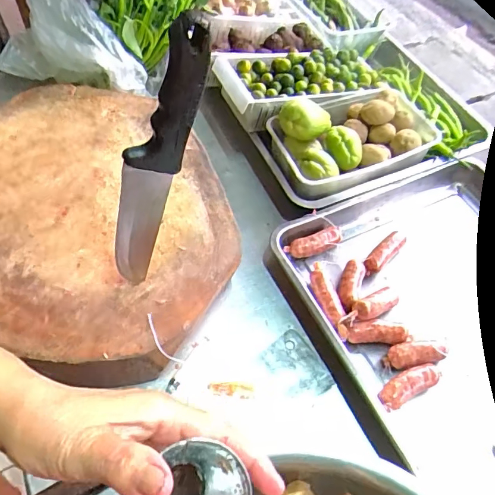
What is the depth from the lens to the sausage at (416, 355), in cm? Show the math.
Opposite edges: (384, 360), (446, 347)
Real size parallel to the image plane ≈ 8.1 cm
Apparent size = √((446 - 384)² + (360 - 347)²) = 63 px
Focal length ≈ 440 px
Distance = focal length · real size / apparent size = 440 · 8.1 / 63 = 56.6 cm
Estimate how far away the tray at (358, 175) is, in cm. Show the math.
Opposite edges: (278, 164), (429, 121)
Real size parallel to the image plane ≈ 25.4 cm
Apparent size = √((429 - 278)² + (164 - 121)²) = 157 px
Distance = focal length · real size / apparent size = 440 · 25.4 / 157 = 71.2 cm
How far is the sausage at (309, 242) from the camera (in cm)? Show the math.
Opposite edges: (284, 252), (340, 231)
Real size parallel to the image plane ≈ 8.8 cm
Apparent size = √((340 - 284)² + (252 - 231)²) = 60 px
Distance = focal length · real size / apparent size = 440 · 8.8 / 60 = 64.5 cm
